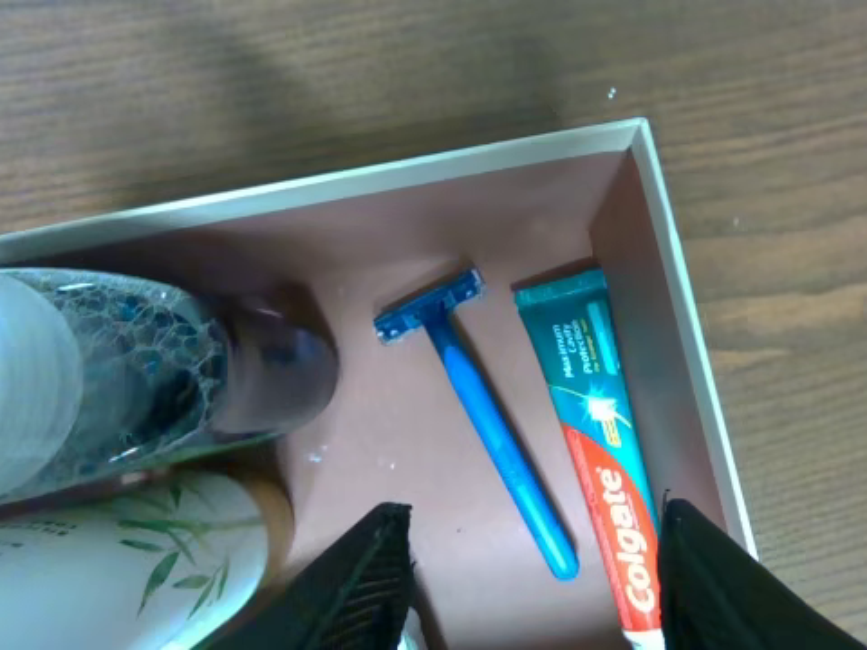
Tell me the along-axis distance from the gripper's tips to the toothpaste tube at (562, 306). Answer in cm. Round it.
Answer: 12 cm from the fingertips.
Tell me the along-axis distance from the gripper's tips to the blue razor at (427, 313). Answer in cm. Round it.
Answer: 12 cm from the fingertips.
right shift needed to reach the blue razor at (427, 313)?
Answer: no
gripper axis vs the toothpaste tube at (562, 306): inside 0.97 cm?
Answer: no
